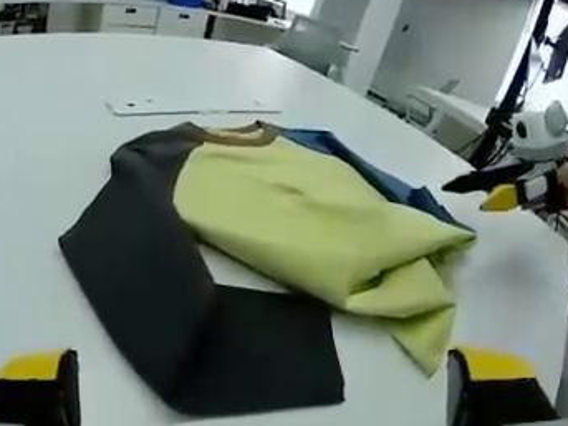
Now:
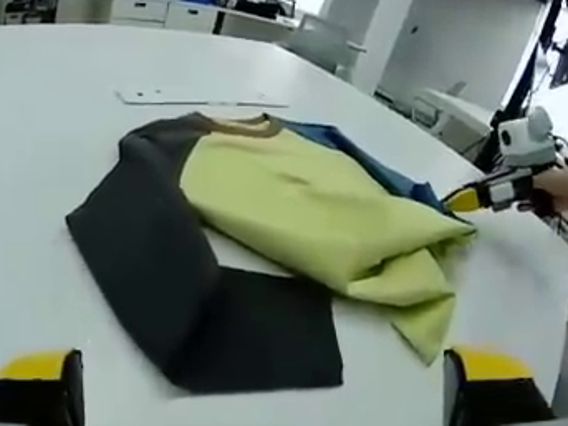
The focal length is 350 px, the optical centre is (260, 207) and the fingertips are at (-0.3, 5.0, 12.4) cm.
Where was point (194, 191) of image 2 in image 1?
[187, 206]
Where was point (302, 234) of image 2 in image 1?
[298, 247]
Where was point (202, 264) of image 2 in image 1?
[197, 282]
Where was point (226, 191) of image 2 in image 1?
[220, 205]
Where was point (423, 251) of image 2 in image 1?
[422, 260]
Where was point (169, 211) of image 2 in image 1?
[163, 228]
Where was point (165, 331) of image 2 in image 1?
[161, 352]
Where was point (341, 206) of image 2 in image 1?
[338, 215]
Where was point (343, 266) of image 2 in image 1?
[341, 279]
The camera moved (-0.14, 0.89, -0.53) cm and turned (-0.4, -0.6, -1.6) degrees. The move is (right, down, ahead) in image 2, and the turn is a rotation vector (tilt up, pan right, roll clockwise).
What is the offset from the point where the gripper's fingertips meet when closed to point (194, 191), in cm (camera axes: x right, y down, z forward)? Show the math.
In image 1: (187, 206)
Lens distortion: small
Corrected for the turn = (187, 206) rotated by (0.4, 0.6, 1.6) degrees = (191, 202)
Parallax in y = 202 - 191 = 11 px
Pixels from centre = 202 - 207 = -5 px
Depth = (focal length * move down - pixels from centre * move ahead) / parallax = (350 * 0.89 - (-5) * (-0.53)) / 11 = (311.5 - 2.65) / 11 = 308.85 / 11 = 28.1 cm
Right of the camera = (x - centre x) * depth / focal length = (194 - 260) * 28.1 / 350 = -5.3 cm
Down from the camera = (y - centre y) * depth / focal length = (191 - 207) * 28.1 / 350 = -1.3 cm
Offset = (right, down, depth) - fingertips = (-5.3, -1.3, 28.1) - (-0.3, 5.0, 12.4) = (-5.0, -6.3, 15.7) cm
If I closed now, would that point be between the fingertips? no
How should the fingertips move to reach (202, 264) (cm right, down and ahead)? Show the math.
In image 1: (197, 282)
Lens distortion: too large to triangulate
Depth: about 21.4 cm
Right of the camera = (x - centre x) * depth / focal length = (202 - 260) * 21.4 / 350 = -3.5 cm
Down from the camera = (y - centre y) * depth / focal length = (264 - 207) * 21.4 / 350 = 3.5 cm
Offset = (right, down, depth) - fingertips = (-3.5, 3.5, 21.4) - (-0.3, 5.0, 12.4) = (-3.2, -1.5, 9.0) cm
If I closed now, would that point be between the fingertips? no
